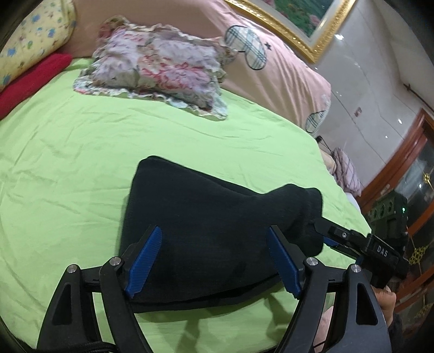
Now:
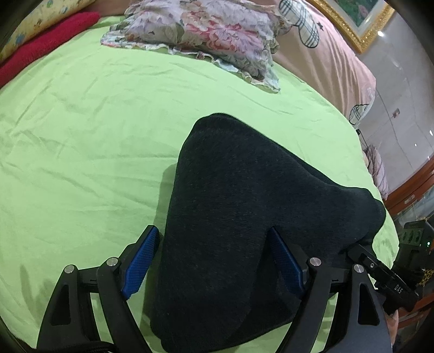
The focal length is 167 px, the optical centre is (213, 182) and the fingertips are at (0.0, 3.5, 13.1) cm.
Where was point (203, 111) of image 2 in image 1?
[152, 150]
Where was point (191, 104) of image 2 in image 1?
[144, 145]
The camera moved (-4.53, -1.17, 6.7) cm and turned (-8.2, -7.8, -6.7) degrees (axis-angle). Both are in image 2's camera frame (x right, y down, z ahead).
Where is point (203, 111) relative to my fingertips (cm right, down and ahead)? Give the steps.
In image 1: (152, 150)
Lens distortion: too large to triangulate
Depth ~ 21.4 cm
Right of the camera ~ -1.5 cm
Down from the camera ~ -9.6 cm
From the fingertips = (right, down, depth) - fingertips = (-1.5, -9.6, 21.4) - (0.0, 3.5, 13.1) = (-1.5, -13.1, 8.3) cm
Is that point where the fingertips would close? no
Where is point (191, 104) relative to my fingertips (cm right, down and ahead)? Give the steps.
In image 1: (144, 145)
Lens distortion: too large to triangulate
Depth ~ 21.2 cm
Right of the camera ~ -3.0 cm
Down from the camera ~ -10.7 cm
From the fingertips = (right, down, depth) - fingertips = (-3.0, -10.7, 21.2) - (0.0, 3.5, 13.1) = (-3.0, -14.2, 8.1) cm
Is that point where the fingertips would close? no
